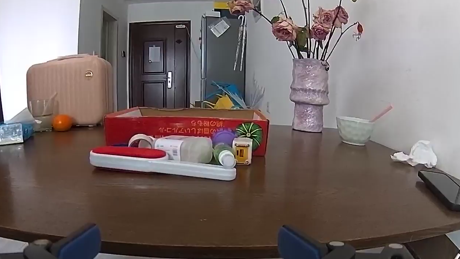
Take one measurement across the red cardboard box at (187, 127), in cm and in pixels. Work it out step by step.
Actual size ≈ 32.7 cm
Edge pixels: (104, 121), (267, 133)
Size in pixels = √((267 - 104)² + (133 - 121)²) = 163 px
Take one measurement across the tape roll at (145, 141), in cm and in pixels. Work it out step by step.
Actual size ≈ 4.5 cm
Edge pixels: (129, 139), (155, 141)
Size in pixels = √((155 - 129)² + (141 - 139)²) = 26 px
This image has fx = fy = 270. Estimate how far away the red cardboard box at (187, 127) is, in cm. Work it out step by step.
Depth = focal length × actual size / size in pixels = 270 × 32.7 / 163 = 54.2 cm
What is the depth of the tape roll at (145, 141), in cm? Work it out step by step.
Depth = focal length × actual size / size in pixels = 270 × 4.5 / 26 = 46.7 cm
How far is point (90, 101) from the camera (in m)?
0.843
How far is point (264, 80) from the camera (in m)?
2.318
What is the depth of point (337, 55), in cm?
95.0
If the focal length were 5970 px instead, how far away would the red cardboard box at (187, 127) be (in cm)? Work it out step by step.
Depth = focal length × actual size / size in pixels = 5970 × 32.7 / 163 = 1197.7 cm
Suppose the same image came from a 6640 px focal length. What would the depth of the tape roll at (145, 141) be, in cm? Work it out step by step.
Depth = focal length × actual size / size in pixels = 6640 × 4.5 / 26 = 1149.2 cm
